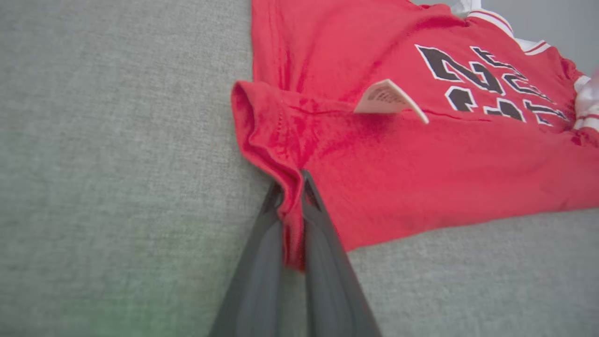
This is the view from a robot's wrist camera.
Operator: Work out how far the surface at <150, 141> is from the surface at <533, 197>.
Robot: 21.2 centimetres.
Operator: Tell me how far into the scene the surface at <150, 141> sits, measured from the camera.
Robot: 9.3 centimetres.
Operator: Can you tell how far the surface at <309, 101> is from the camera?
Robot: 11.9 centimetres.
Operator: So which is further, the surface at <478, 103> or the surface at <533, 197>?
Robot: The surface at <478, 103>.
